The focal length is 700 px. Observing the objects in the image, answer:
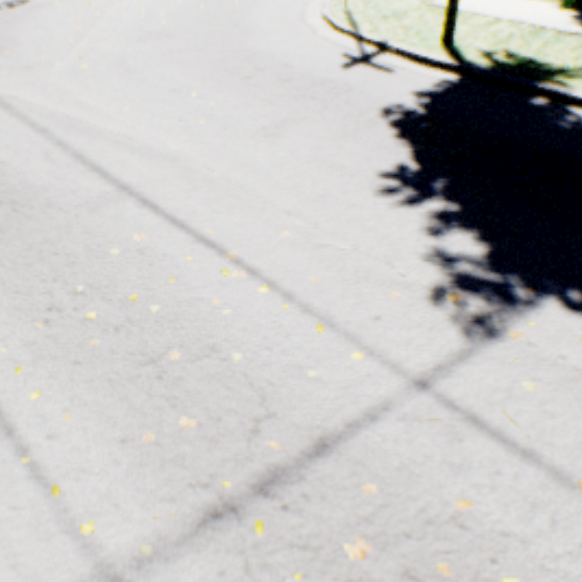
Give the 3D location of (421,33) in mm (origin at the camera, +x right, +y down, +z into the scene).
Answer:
(1999, -4178, 11713)

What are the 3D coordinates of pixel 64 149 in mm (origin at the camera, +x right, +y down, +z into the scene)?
(-2998, -1890, 8741)

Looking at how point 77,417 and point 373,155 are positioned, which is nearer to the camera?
point 77,417

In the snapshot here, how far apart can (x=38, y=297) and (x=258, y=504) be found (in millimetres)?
2980

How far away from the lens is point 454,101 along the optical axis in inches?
388

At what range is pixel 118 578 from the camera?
420cm

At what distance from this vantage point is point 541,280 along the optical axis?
22.1 feet

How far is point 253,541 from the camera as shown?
4486 mm

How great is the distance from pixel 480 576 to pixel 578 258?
11.6 feet

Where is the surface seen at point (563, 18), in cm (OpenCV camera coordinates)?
(419, -441, 1211)

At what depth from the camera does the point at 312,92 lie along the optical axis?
33.3ft

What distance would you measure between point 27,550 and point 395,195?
5263 millimetres

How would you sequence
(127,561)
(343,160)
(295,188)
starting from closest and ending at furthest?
(127,561) → (295,188) → (343,160)

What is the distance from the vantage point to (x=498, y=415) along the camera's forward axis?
214 inches

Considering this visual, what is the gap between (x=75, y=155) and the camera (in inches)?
339

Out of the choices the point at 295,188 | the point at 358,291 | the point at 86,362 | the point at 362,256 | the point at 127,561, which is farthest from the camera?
the point at 295,188

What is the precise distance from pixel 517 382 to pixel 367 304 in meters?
1.32

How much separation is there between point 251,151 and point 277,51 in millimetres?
3577

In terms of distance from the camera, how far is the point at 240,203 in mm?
7693

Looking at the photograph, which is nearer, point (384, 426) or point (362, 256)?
point (384, 426)

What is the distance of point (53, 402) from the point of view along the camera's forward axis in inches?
208

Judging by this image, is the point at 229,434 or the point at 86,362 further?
the point at 86,362

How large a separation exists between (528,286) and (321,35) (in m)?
7.06
